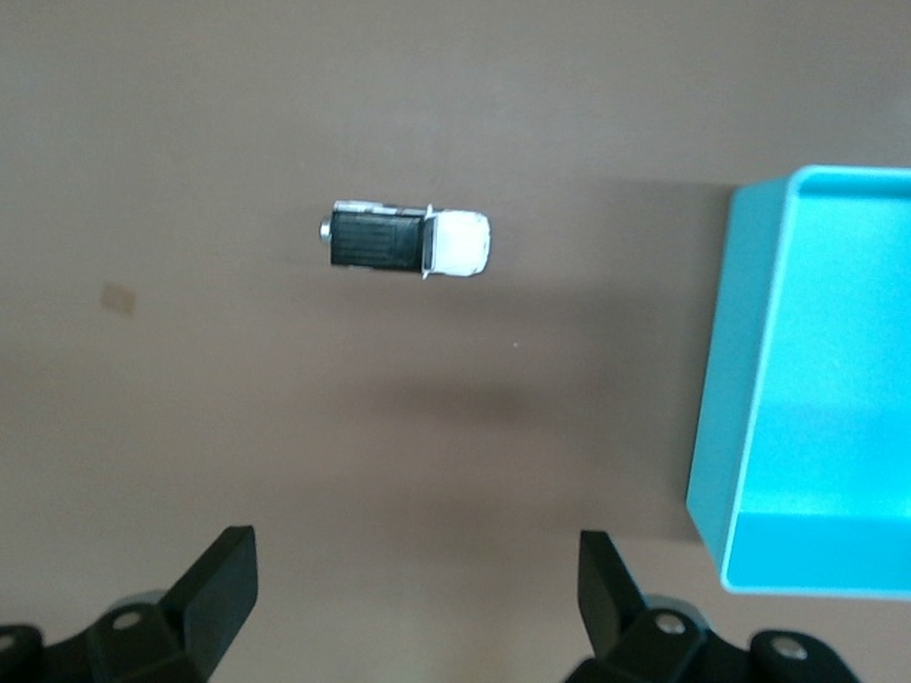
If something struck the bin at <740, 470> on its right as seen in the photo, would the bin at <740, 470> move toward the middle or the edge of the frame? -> the middle
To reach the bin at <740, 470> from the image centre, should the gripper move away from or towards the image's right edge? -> towards
